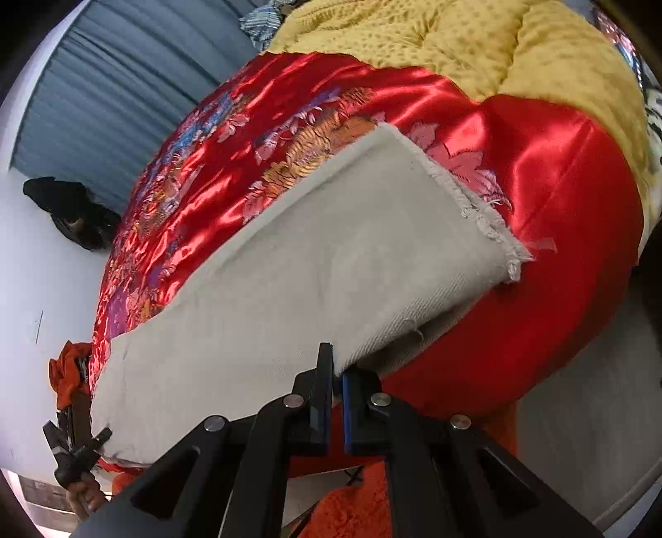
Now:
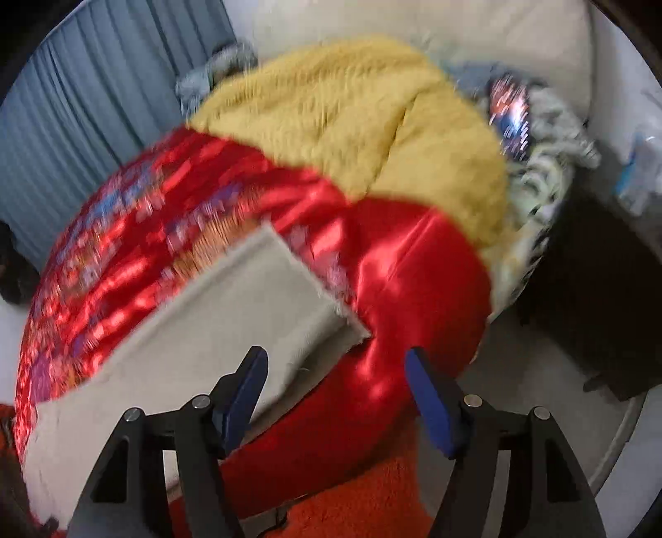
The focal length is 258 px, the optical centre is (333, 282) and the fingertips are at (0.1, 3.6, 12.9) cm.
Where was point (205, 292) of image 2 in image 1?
[302, 203]
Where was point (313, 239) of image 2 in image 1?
[445, 138]
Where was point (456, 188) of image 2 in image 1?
[607, 100]
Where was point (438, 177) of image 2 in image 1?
[585, 83]
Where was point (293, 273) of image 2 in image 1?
[422, 177]
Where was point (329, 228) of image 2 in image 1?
[465, 124]
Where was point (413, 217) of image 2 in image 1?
[569, 119]
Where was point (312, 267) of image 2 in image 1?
[449, 169]
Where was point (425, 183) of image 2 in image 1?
[571, 86]
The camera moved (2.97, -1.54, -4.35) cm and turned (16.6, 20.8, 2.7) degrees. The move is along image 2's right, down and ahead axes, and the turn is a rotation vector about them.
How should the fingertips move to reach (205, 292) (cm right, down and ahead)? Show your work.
Match in image 1: (302, 203)
Lens distortion: too large to triangulate
Depth by eye ≈ 19.4 cm
Right of the camera ≈ -10.7 cm
Down from the camera ≈ 0.9 cm
Offset = (right, down, depth) - fingertips = (-10.7, 0.9, 19.4) - (0.1, 3.6, 12.9) = (-10.8, -2.7, 6.5) cm
Is that point where the fingertips would close? no
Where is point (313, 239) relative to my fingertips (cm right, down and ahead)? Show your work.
Match in image 1: (445, 138)
Lens distortion: too large to triangulate
Depth by eye ≈ 21.1 cm
Right of the camera = (x - centre x) × depth / focal length = (313 - 333) × 21.1 / 258 = -1.6 cm
Down from the camera = (y - centre y) × depth / focal length = (239 - 282) × 21.1 / 258 = -3.5 cm
Offset = (right, down, depth) - fingertips = (-1.6, -3.5, 21.1) - (0.1, 3.6, 12.9) = (-1.7, -7.1, 8.2) cm
Is that point where the fingertips would close? no
